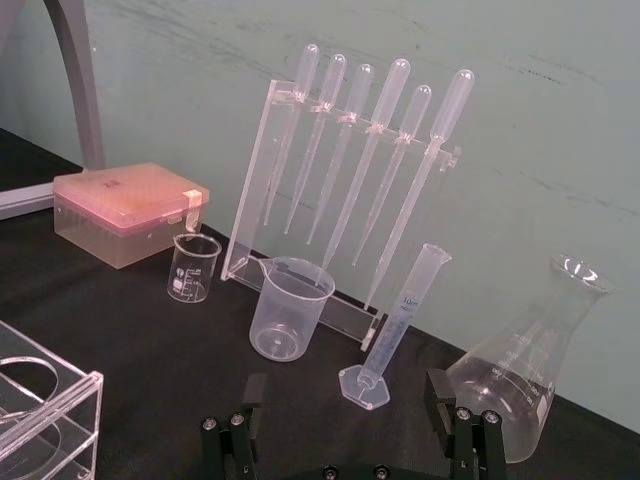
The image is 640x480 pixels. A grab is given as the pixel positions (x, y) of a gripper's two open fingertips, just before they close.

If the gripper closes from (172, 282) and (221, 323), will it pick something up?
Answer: No

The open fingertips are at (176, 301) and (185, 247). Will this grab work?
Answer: Yes

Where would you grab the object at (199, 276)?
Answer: [[170, 256], [216, 291]]

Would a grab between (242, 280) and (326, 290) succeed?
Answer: No

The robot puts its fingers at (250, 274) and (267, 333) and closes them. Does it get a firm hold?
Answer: Yes

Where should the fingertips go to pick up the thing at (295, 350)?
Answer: [[245, 302], [335, 312]]

